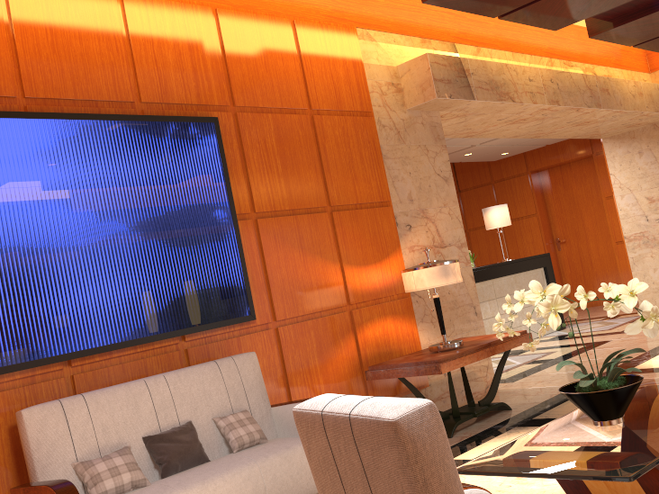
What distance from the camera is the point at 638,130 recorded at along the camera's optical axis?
12059mm

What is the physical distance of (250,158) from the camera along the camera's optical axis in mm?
5850

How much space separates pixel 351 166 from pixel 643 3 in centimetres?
351

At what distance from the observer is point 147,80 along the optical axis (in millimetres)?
5320

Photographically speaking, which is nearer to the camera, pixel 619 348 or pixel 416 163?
pixel 416 163

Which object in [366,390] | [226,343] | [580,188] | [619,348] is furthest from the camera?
[580,188]

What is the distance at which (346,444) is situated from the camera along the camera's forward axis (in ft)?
6.12

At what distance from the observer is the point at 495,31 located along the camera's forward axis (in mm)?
8787

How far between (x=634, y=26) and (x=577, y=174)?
665cm

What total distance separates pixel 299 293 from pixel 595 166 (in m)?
9.59

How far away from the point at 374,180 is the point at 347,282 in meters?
0.99

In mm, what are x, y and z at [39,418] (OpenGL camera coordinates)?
(-1503, -890, -4156)

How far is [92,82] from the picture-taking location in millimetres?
5020

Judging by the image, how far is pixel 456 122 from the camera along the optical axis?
8569 millimetres

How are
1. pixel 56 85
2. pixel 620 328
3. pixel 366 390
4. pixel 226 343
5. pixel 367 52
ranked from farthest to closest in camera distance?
pixel 620 328 > pixel 367 52 > pixel 366 390 > pixel 226 343 > pixel 56 85

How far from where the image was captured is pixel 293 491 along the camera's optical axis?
4614mm

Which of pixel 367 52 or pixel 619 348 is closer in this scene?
pixel 367 52

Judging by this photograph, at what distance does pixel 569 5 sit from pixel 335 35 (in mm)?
2106

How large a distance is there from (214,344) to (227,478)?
1.18 m

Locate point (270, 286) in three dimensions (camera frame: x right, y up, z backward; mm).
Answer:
(-425, -285, -5766)

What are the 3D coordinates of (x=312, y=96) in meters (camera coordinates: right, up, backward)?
(-0.13, 1.22, -6.45)

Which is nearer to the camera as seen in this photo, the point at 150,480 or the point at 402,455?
the point at 402,455

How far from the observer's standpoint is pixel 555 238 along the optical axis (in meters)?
15.0
